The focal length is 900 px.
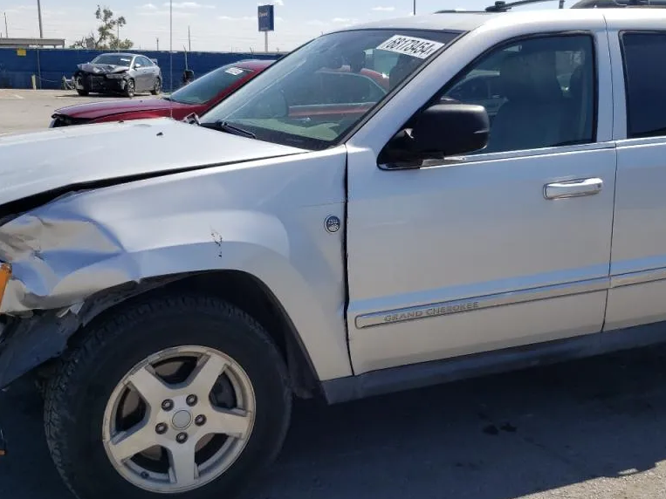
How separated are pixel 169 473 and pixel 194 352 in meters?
0.47

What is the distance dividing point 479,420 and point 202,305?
5.64 ft

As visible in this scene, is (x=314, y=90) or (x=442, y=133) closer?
(x=442, y=133)

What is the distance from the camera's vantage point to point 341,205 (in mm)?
3394

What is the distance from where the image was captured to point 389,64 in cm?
396

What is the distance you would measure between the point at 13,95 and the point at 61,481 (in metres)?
34.9

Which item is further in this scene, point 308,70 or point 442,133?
point 308,70

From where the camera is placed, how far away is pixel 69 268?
2992mm

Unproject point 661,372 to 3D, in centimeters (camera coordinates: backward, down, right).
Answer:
(-500, 70, 187)

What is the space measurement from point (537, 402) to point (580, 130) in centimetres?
144

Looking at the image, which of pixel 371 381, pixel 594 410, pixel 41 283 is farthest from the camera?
pixel 594 410

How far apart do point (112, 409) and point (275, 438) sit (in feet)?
2.07

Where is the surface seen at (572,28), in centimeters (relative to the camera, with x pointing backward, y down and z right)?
(-402, -99, 107)

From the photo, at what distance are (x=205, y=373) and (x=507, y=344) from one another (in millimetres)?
1364

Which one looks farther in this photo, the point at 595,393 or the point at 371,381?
the point at 595,393

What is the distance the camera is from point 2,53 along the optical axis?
44.0m

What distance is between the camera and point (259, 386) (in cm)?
336

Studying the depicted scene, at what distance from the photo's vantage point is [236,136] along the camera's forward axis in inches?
154

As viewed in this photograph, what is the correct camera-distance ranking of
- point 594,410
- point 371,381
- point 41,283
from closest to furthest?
point 41,283
point 371,381
point 594,410

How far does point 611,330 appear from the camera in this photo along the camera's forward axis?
4.15 metres

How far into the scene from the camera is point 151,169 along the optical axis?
3.24 m

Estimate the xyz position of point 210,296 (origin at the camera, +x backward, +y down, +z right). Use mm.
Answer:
(-3349, 173, -448)

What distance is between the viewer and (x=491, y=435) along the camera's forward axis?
4138 millimetres
